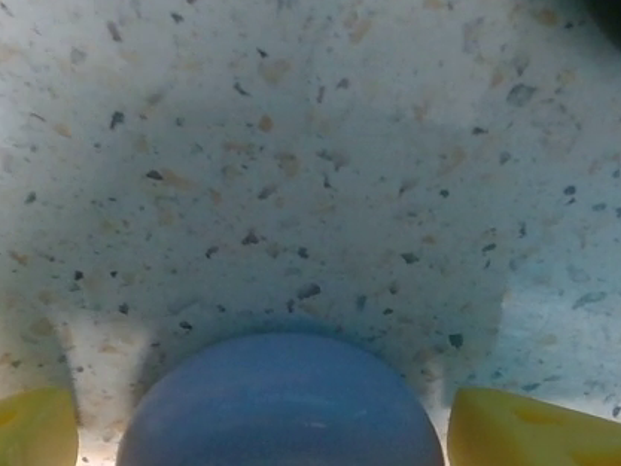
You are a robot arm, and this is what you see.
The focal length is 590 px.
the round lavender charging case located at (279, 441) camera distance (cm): 7.9
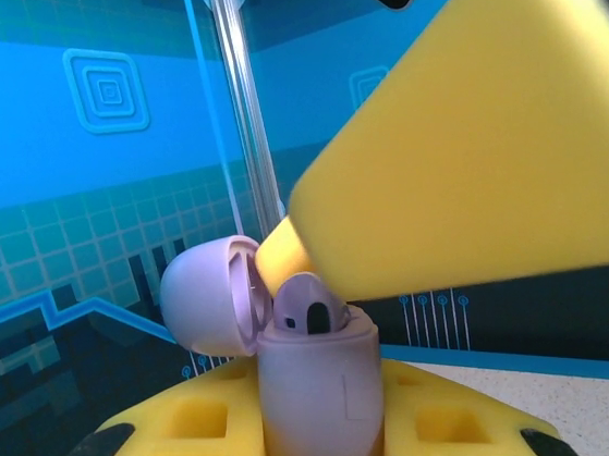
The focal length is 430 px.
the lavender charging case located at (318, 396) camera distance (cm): 6.8
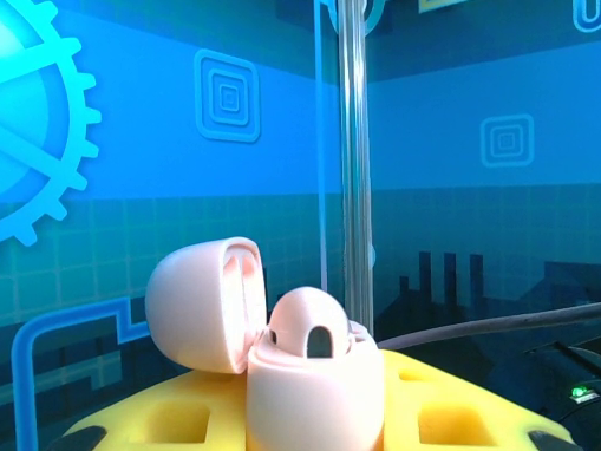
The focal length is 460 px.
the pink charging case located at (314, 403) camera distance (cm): 6.0
